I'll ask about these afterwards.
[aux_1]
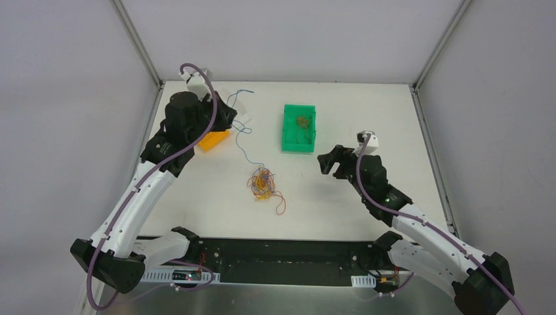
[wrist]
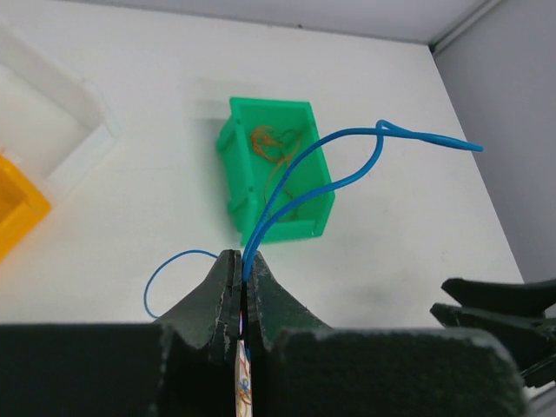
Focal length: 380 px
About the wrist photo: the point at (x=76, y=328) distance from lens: 32 mm
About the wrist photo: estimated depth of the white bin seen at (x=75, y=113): 439 mm
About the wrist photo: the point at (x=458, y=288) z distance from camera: 427 mm
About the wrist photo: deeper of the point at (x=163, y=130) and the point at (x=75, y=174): The point at (x=163, y=130)
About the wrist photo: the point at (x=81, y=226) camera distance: 409 mm
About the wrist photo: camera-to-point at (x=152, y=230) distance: 445 mm
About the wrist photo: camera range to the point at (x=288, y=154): 556 mm
